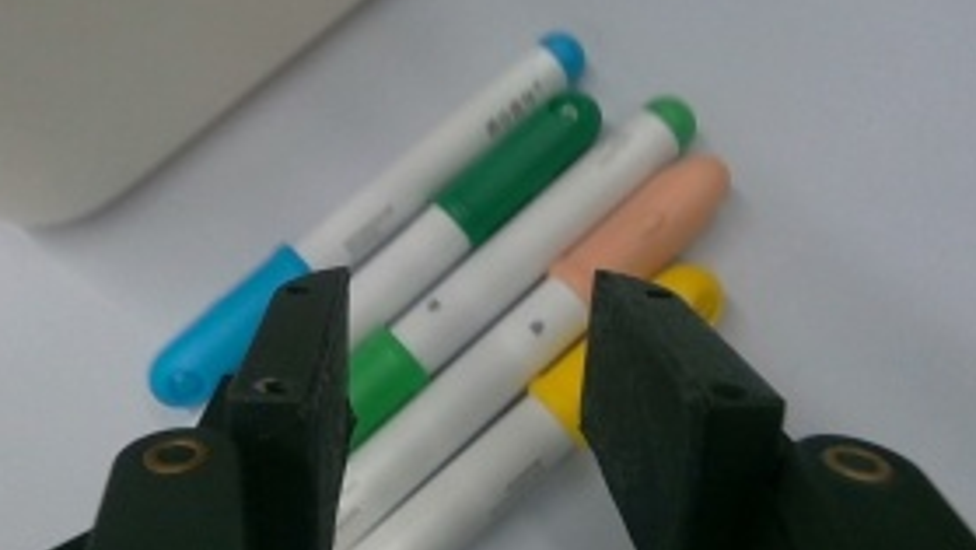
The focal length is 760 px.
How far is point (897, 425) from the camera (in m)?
0.161
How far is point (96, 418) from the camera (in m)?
0.194
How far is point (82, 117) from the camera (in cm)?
17.7
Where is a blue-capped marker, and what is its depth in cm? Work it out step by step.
Pixel: (201, 355)
Edge pixels: (157, 396), (570, 39)
Apparent size = √((570 − 157)² + (396 − 39)²) = 546 px
Actual size ≈ 13.5 cm
Depth = focal length × actual size ÷ apparent size = 760 × 13.5 ÷ 546 = 18.8 cm
